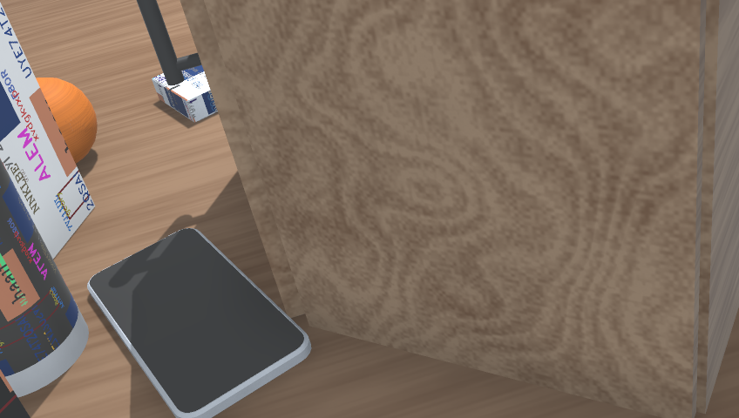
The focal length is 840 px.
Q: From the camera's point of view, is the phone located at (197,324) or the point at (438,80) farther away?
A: the phone located at (197,324)
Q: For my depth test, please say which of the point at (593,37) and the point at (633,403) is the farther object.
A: the point at (633,403)
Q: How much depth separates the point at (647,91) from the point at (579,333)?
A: 7.5 centimetres
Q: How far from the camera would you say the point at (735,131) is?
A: 29.6 centimetres
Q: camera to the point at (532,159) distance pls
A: 29.3 centimetres
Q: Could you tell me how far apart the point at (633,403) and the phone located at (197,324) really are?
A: 21.6 centimetres
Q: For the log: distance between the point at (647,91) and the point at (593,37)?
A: 2.3 centimetres
